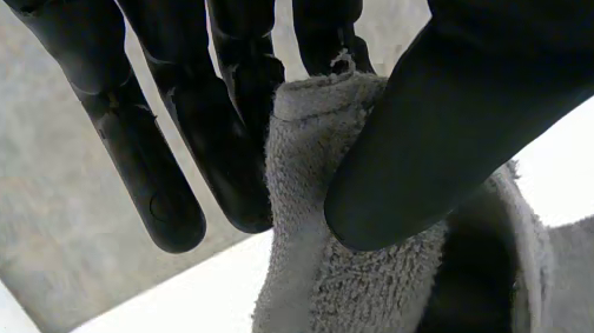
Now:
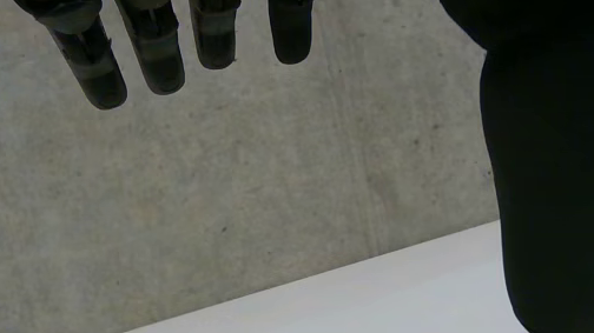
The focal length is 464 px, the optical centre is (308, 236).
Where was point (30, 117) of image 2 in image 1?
[33, 117]
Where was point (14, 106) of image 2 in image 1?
[17, 110]
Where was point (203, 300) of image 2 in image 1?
[218, 245]
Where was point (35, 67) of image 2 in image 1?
[26, 71]
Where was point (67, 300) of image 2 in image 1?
[106, 266]
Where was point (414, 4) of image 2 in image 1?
out of view
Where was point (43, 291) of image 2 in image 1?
[84, 262]
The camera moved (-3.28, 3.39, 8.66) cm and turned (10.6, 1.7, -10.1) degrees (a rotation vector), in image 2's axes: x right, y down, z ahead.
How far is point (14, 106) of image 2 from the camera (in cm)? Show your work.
Same point in image 1: (17, 110)
Lens distortion: small
Corrected for the turn = (17, 110) rotated by (-10.6, -1.7, 10.1) degrees = (29, 148)
Disparity in y = 148 - 106 = 42 px
Pixels from centre = 148 - 236 = -88 px
Depth = (focal length · move down - pixels from centre · move ahead) / disparity = (464 · 3.39 - (-88) · 8.66) / 42 = (1572.96 - (-762.08)) / 42 = 2335.04 / 42 = 55.6 cm
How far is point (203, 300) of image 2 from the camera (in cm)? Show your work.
Same point in image 1: (218, 245)
Lens distortion: small
Corrected for the turn = (218, 245) rotated by (-10.6, -1.7, 10.1) degrees = (194, 314)
Disparity in y = 314 - 300 = 14 px
Pixels from centre = 314 - 236 = 78 px
Depth = (focal length · move down - pixels from centre · move ahead) / disparity = (464 · 3.39 - 78 · 8.66) / 14 = (1572.96 - 675.48) / 14 = 897.48 / 14 = 64.1 cm
